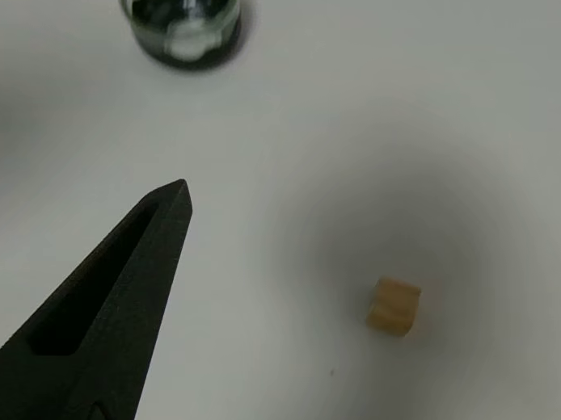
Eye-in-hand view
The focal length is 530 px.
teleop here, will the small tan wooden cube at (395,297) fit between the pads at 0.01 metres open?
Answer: no
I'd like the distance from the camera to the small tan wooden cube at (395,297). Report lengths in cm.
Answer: From where the picture was taken, the small tan wooden cube at (395,297) is about 30.3 centimetres away.
